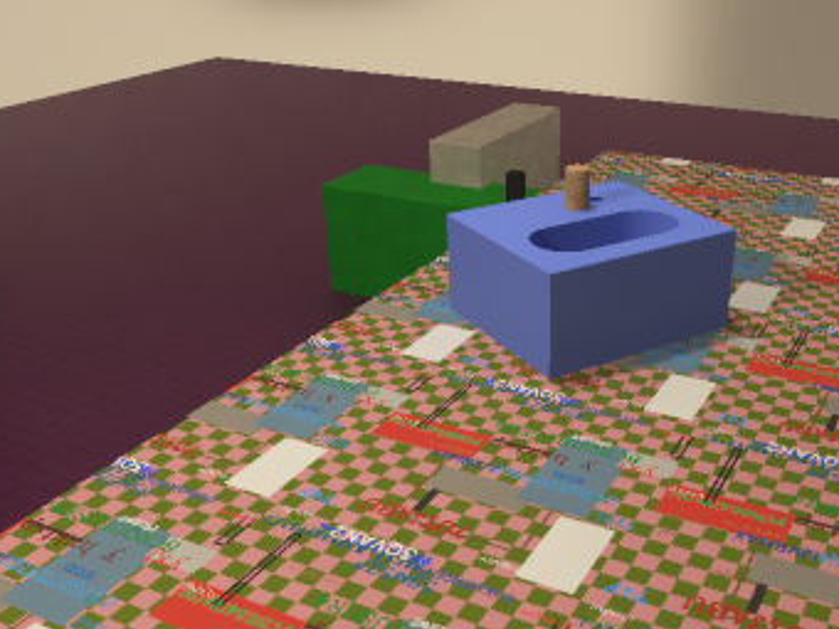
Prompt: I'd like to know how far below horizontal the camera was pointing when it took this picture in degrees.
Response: 24 deg.

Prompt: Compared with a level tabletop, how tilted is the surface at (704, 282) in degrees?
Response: 90 deg.

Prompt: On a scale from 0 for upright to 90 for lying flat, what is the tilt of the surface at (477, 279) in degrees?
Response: 0 deg.

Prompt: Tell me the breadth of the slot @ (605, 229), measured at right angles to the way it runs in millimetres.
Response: 50 millimeters.

